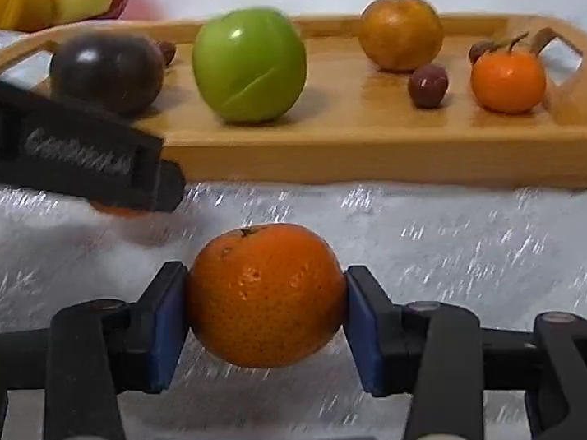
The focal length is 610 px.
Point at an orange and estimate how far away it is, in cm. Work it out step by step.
Position in the image: (266, 292)
Edge pixels: (266, 224), (266, 367)
Size in the image = 367 − 224 = 143 px
True size ≈ 3.0 cm
Depth = focal length × true size / size in the image = 610 × 3.0 / 143 = 12.8 cm
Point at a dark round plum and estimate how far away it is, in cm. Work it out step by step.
Position in the image: (116, 73)
Edge pixels: (52, 56), (162, 84)
Size in the image = √((162 − 52)² + (84 − 56)²) = 114 px
True size ≈ 6.5 cm
Depth = focal length × true size / size in the image = 610 × 6.5 / 114 = 34.8 cm
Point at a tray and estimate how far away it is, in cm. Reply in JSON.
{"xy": [522, 150], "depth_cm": 23.2}
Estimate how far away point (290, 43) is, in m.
0.296
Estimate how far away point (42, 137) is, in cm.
10.8
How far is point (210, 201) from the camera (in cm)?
25.2
